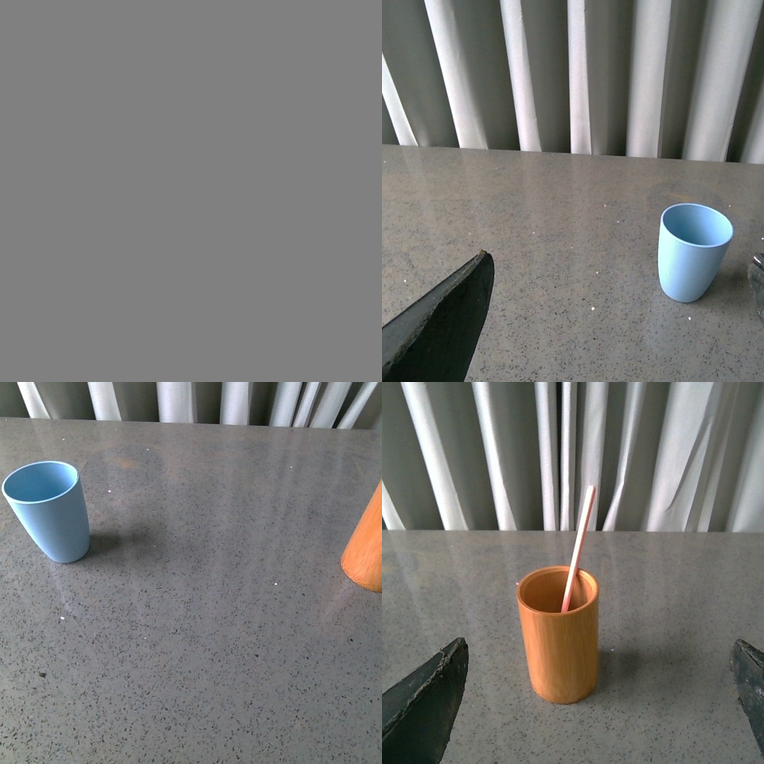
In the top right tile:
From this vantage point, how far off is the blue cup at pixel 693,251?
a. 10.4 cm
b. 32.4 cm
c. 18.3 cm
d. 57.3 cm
b. 32.4 cm
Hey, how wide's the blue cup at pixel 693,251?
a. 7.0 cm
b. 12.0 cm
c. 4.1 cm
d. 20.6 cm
a. 7.0 cm
